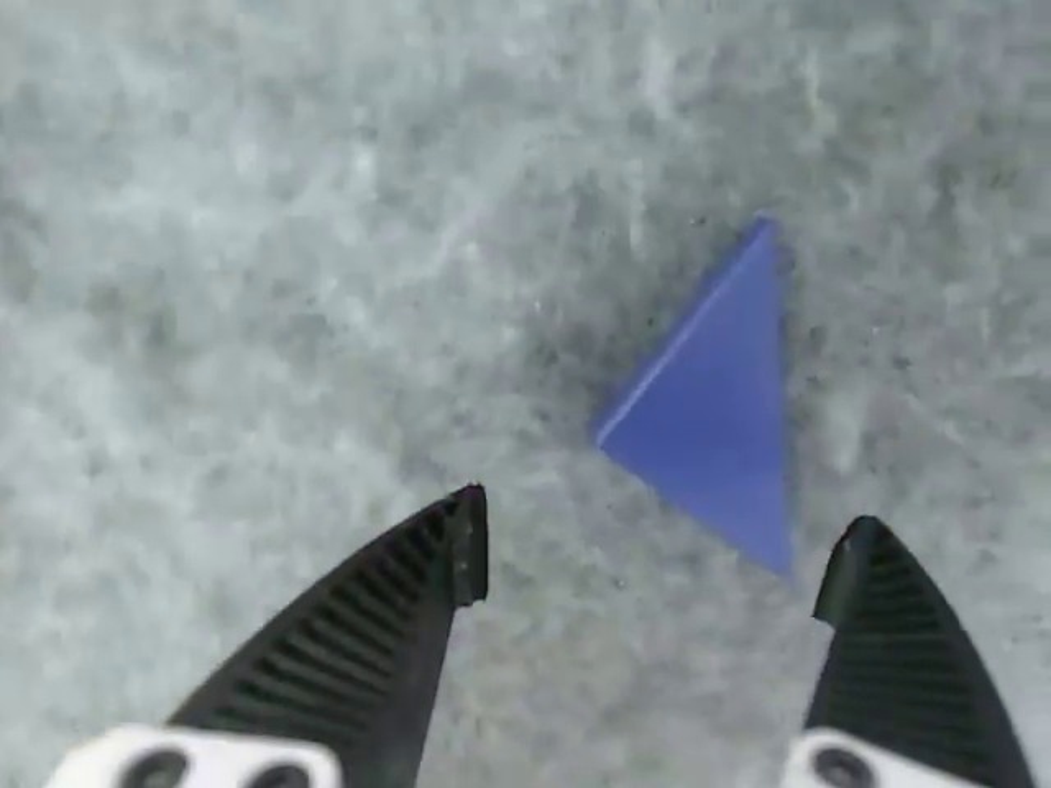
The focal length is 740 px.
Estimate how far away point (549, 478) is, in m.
0.145
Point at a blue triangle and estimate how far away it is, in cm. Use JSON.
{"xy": [695, 426], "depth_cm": 13.2}
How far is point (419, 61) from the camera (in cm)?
12.1
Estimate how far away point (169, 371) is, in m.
0.139
